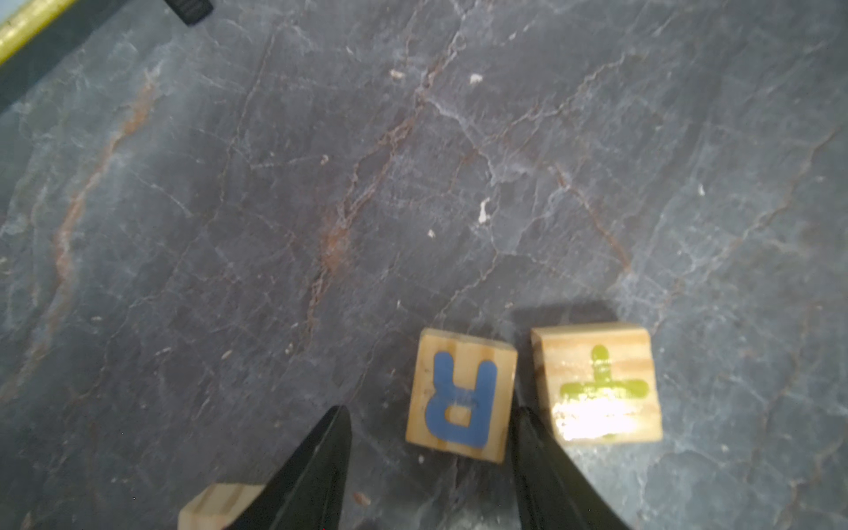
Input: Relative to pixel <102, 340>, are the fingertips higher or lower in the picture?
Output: Lower
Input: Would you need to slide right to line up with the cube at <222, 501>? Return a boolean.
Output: False
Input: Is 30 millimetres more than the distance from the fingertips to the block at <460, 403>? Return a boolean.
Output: True
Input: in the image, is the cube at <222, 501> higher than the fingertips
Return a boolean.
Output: False
